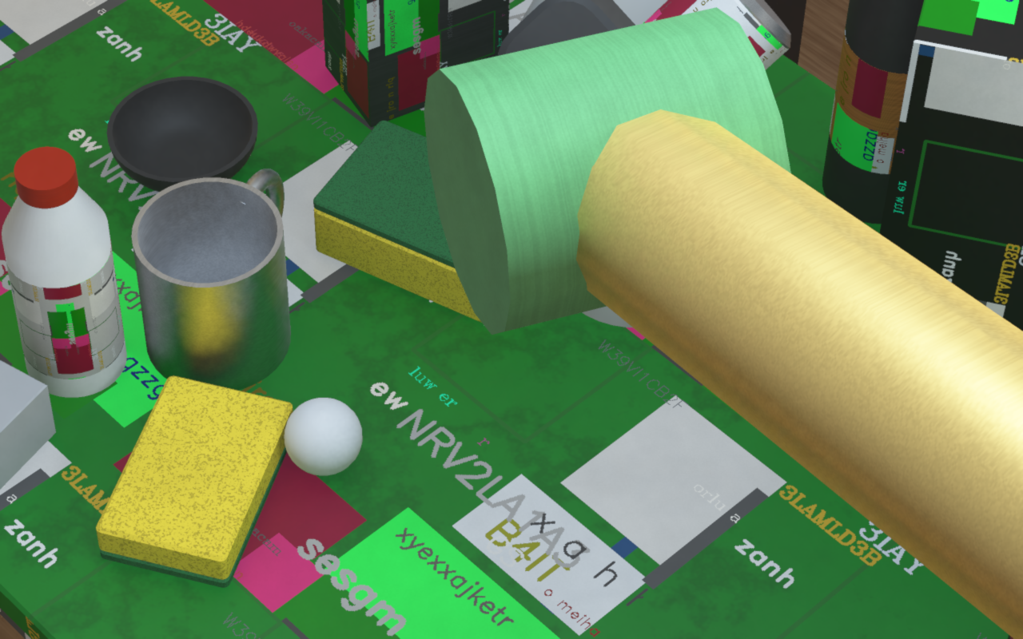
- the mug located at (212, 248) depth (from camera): 1.40 m
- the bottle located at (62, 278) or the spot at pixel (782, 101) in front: The bottle located at (62, 278)
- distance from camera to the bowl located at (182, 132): 1.50 m
